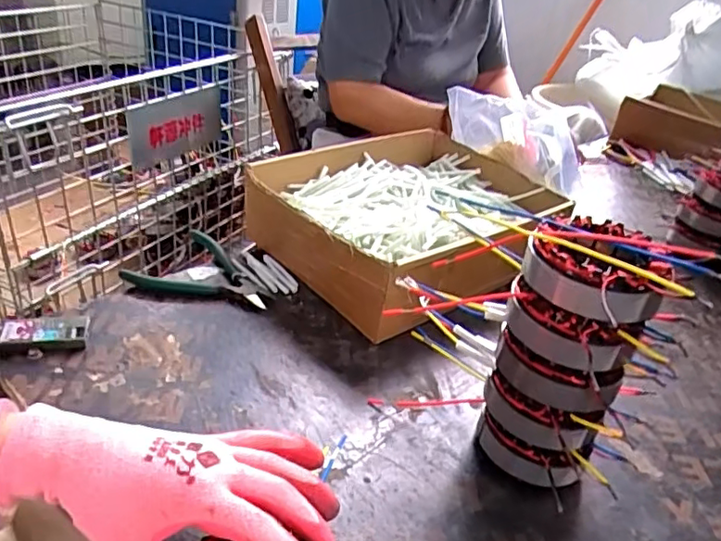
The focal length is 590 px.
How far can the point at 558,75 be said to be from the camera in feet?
6.183

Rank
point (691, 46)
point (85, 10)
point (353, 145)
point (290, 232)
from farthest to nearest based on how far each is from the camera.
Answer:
point (85, 10)
point (691, 46)
point (353, 145)
point (290, 232)

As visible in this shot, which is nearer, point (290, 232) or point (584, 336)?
point (584, 336)

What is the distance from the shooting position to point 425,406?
1.620 ft

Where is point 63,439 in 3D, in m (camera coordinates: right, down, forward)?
(-0.161, 0.092, 0.317)

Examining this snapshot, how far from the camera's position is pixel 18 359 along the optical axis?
19.08 inches

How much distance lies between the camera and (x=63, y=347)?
496mm

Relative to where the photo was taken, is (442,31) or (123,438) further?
(442,31)

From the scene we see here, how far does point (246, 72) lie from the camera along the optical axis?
131.2 cm

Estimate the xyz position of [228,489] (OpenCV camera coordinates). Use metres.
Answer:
(-0.073, 0.121, 0.323)

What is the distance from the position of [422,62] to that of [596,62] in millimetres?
662

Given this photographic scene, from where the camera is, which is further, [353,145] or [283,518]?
[353,145]

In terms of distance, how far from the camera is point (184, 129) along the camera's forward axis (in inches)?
45.02

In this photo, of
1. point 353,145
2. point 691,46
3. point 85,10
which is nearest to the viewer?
point 353,145

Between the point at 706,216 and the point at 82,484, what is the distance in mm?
785

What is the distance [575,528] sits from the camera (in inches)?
16.58

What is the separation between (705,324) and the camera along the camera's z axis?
2.217 ft

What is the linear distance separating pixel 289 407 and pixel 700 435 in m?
0.364

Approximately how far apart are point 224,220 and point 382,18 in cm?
63.0

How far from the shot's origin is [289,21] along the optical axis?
6.306 feet

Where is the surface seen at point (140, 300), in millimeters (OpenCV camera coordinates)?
(-214, 29, 571)

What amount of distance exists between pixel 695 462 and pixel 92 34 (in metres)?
1.769

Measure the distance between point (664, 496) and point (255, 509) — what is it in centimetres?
32.6
